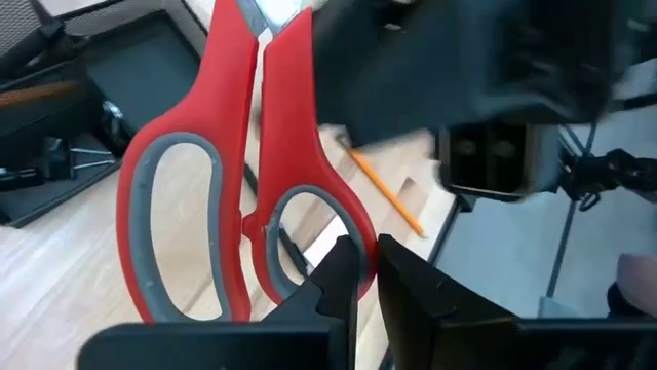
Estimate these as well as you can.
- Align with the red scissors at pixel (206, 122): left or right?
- left
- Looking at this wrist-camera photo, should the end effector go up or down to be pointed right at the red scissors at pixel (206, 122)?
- up
